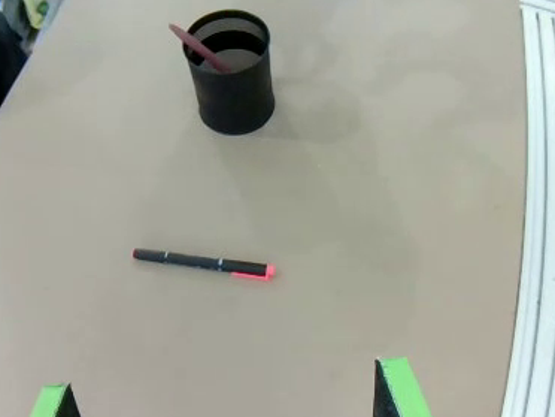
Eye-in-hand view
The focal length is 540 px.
Q: What is the depth separation between point (230, 371) and point (352, 184), the farther of the two (inches)? Just the number.
A: 3.0
Q: Find the real distance, not the image one, between the black pen near (203, 263) and point (206, 314). Answer in inches. Just the number.
A: 1.8
Q: If I'm looking through this camera, how far away is the black pen near (203, 263) (inches)? Just the number.
A: 19.3
Q: How far off is point (206, 314) from whoever took this picture (inches)? Just the number.
A: 18.8
Q: Point (345, 262) to point (226, 186), how far (inches)? Just the number.
A: 5.5
Q: Farther one, point (224, 111) or point (175, 407)?
A: point (224, 111)
Q: Can you measure point (224, 111) to point (230, 371) (inches)? Just the number.
A: 9.8
Q: Point (226, 186) is how far from the camera (inches)? Just the number.
A: 21.1
